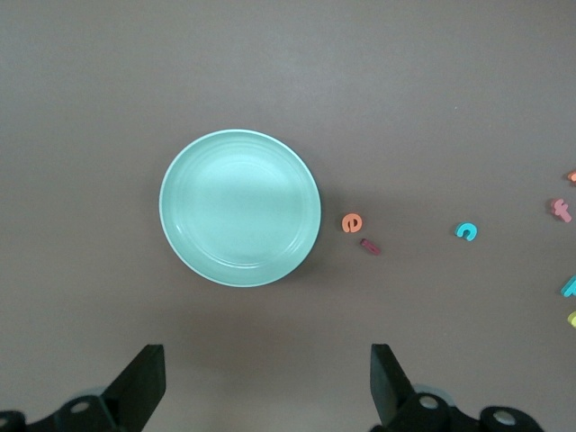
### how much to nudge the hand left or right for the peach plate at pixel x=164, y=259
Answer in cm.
not in this picture

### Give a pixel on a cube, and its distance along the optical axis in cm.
not in view

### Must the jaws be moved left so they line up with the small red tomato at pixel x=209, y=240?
small red tomato not found

